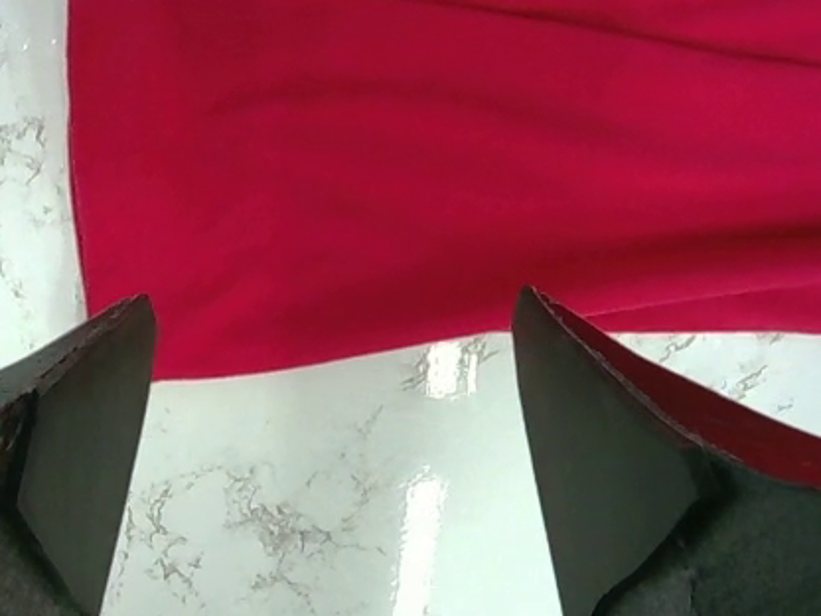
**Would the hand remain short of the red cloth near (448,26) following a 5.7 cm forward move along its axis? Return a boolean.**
True

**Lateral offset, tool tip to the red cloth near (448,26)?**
Right: 1.4 in.

